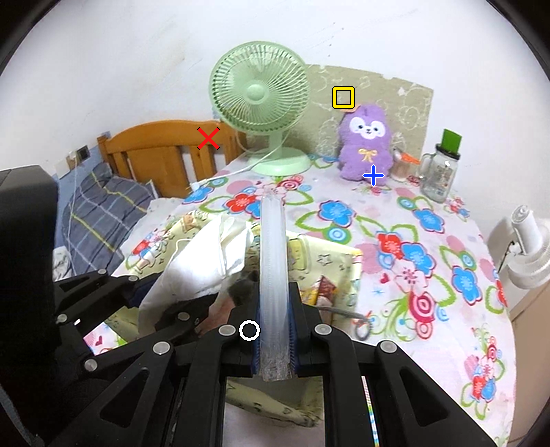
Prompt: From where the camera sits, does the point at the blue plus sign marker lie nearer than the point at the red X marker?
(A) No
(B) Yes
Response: (B)

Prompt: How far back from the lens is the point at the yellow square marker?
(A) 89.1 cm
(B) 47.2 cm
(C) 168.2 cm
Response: (B)

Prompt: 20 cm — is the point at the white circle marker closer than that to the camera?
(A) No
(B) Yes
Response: (B)

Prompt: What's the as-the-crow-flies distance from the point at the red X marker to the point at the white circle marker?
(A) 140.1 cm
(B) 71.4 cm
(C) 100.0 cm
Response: (B)

